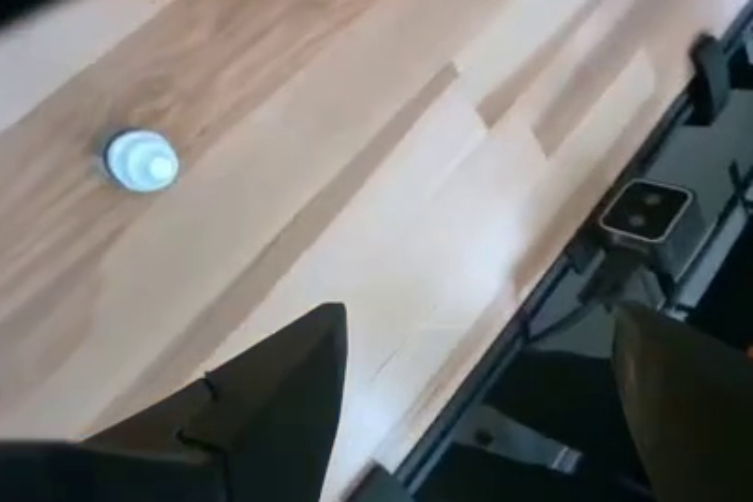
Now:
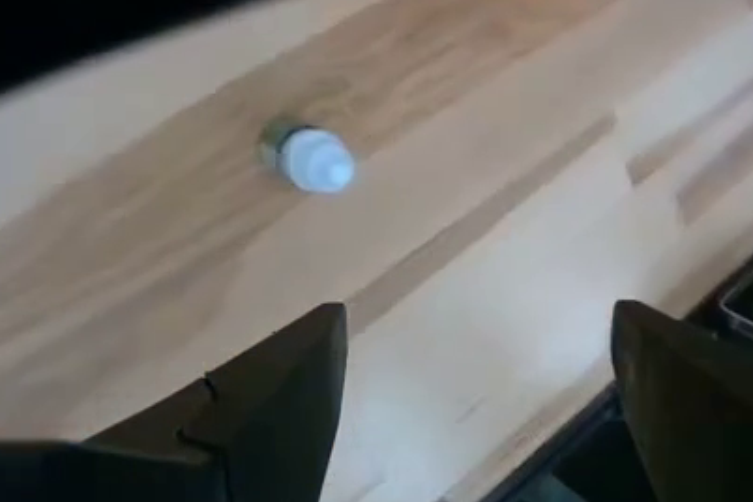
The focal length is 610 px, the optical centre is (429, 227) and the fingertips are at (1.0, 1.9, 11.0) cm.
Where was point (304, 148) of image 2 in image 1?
[124, 151]
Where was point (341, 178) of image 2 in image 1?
[165, 173]
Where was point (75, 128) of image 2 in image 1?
out of view
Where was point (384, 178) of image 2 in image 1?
[233, 166]
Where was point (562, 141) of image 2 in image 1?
[406, 99]
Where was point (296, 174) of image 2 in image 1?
[123, 177]
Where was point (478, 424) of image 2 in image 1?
[393, 378]
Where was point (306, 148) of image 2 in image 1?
[125, 151]
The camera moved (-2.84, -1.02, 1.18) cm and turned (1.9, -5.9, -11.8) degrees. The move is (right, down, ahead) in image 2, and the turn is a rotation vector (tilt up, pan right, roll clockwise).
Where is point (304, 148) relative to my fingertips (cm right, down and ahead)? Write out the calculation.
In image 1: (124, 151)
Lens distortion: small
With the camera's turn undone = (124, 151) rotated by (-1.9, 5.9, 11.8) degrees = (218, 123)
Shift in x = 218 - 304 = -86 px
Pixels from centre = 218 - 429 = -211 px
Depth = (focal length * move right - pixels from centre * move ahead) / shift = (610 * (-2.84) - (-211) * 1.18) / (-86) = (-1732.4 - (-248.98)) / (-86) = -1483.42 / (-86) = 17.2 cm
Right of the camera = (x - centre x) * depth / focal length = (304 - 429) * 17.2 / 610 = -3.5 cm
Down from the camera = (y - centre y) * depth / focal length = (148 - 227) * 17.2 / 610 = -2.2 cm
Offset = (right, down, depth) - fingertips = (-3.5, -2.2, 17.2) - (1.0, 1.9, 11.0) = (-4.5, -4.1, 6.2) cm
Between the fingers? no
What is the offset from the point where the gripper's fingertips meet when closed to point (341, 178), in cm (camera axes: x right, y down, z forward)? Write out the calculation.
In image 1: (165, 173)
Lens distortion: small
With the camera's turn undone = (165, 173) rotated by (-1.9, 5.9, 11.8) degrees = (251, 150)
Shift in x = 251 - 341 = -90 px
Pixels from centre = 251 - 429 = -178 px
Depth = (focal length * move right - pixels from centre * move ahead) / shift = (610 * (-2.84) - (-178) * 1.18) / (-90) = (-1732.4 - (-210.04)) / (-90) = -1522.36 / (-90) = 16.9 cm
Right of the camera = (x - centre x) * depth / focal length = (341 - 429) * 16.9 / 610 = -2.4 cm
Down from the camera = (y - centre y) * depth / focal length = (178 - 227) * 16.9 / 610 = -1.4 cm
Offset = (right, down, depth) - fingertips = (-2.4, -1.4, 16.9) - (1.0, 1.9, 11.0) = (-3.4, -3.3, 5.9) cm
Between the fingers? no
